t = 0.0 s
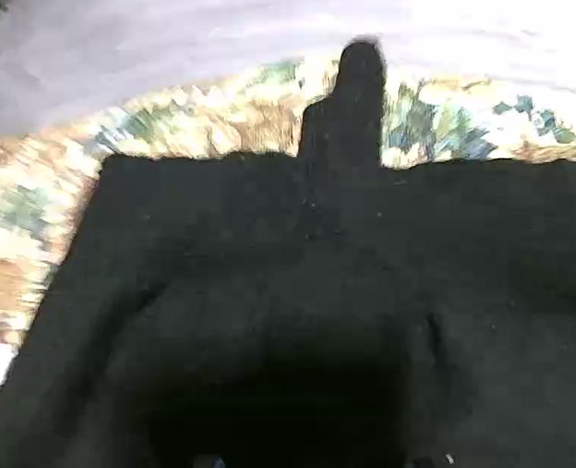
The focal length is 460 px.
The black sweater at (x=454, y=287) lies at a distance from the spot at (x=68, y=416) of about 6.2 inches.
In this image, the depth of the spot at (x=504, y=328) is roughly 5.8 inches.
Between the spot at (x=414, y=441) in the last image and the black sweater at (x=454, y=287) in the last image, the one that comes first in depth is the spot at (x=414, y=441) in the last image.
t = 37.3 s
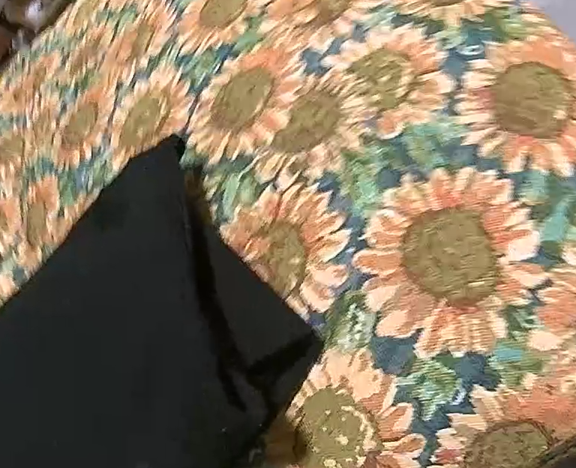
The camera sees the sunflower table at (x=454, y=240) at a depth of 7.8 inches.
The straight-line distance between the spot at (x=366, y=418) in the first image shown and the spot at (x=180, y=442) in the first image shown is 2.6 inches.
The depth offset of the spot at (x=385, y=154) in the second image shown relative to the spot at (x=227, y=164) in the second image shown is -1.7 inches.
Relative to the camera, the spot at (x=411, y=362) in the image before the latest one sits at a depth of 5.7 inches.
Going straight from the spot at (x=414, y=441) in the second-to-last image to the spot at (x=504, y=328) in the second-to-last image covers 2.0 inches.
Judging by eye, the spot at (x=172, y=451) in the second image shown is 7.4 inches from the camera.
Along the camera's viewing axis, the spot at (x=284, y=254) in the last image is 9.2 inches out.
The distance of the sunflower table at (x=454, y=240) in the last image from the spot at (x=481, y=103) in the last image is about 2.9 inches.
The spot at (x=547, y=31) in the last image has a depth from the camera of 8.1 inches.
